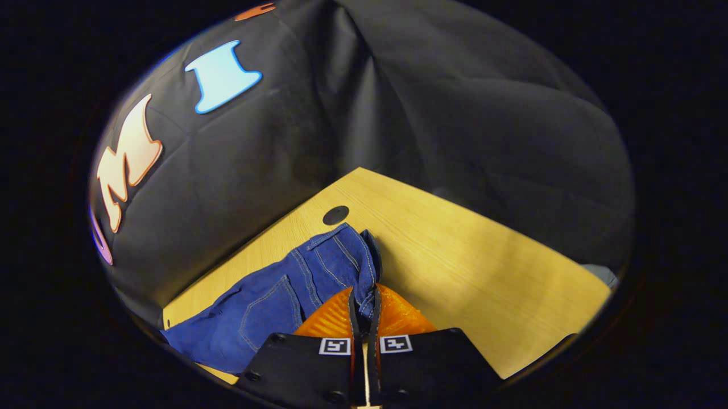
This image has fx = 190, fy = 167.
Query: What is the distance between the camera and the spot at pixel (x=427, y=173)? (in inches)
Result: 22.6 in
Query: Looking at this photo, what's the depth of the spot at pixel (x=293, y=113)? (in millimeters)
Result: 330 mm
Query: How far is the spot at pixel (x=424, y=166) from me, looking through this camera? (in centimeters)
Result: 56.5 cm
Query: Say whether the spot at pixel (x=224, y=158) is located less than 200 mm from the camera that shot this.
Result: No
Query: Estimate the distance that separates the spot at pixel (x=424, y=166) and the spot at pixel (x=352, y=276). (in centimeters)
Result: 50.1 cm
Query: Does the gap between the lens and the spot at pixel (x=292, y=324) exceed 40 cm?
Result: No
